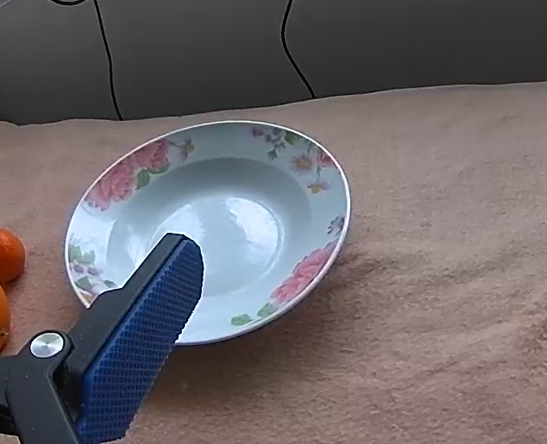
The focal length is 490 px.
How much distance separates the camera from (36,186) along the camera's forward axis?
1.265 ft

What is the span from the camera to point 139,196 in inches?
13.14

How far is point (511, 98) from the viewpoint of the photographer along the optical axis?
1.190ft

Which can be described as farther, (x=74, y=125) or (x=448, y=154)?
(x=74, y=125)

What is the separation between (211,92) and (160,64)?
0.069 metres

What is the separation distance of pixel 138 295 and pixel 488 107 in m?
0.348

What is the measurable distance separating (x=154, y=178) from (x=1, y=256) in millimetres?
127

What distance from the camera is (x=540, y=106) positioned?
348 mm

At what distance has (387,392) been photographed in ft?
0.719

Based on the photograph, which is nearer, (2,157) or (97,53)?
(2,157)

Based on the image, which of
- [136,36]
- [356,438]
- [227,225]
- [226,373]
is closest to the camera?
[356,438]

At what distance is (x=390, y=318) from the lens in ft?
0.821

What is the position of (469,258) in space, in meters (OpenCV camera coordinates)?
(0.109, 0.024, 0.265)

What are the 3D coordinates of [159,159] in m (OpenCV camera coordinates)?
(-0.082, -0.041, 0.346)

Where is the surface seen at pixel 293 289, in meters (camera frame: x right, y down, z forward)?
(0.009, 0.034, 0.246)

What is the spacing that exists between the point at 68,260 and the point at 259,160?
14.5cm

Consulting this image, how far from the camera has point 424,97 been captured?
386 mm

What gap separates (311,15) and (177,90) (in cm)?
18.4

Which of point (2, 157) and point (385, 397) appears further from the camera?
point (2, 157)

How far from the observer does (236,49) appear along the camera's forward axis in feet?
1.706

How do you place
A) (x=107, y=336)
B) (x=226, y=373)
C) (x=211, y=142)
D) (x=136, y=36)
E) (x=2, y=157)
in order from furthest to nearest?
(x=136, y=36), (x=2, y=157), (x=211, y=142), (x=226, y=373), (x=107, y=336)

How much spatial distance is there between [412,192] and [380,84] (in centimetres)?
26.8

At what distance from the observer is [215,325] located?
24.3 cm
